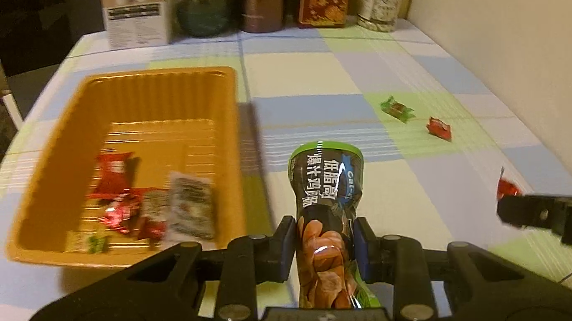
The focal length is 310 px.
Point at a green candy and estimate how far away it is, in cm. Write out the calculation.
Pixel: (396, 109)
Opposite edges: (383, 101), (410, 119)
Size in pixels = √((410 − 383)² + (119 − 101)²) = 32 px
Physical size ≈ 4.9 cm
Distance from the camera = focal length × physical size ÷ size in pixels = 310 × 4.9 ÷ 32 = 47.5 cm
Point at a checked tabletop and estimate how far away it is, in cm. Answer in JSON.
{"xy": [317, 84], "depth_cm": 48.8}
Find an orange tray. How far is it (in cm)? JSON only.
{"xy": [232, 117], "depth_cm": 30.4}
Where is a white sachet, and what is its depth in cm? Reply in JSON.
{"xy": [192, 209], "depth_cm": 24.5}
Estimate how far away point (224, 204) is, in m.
0.24
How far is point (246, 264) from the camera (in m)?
0.08
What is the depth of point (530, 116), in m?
0.48
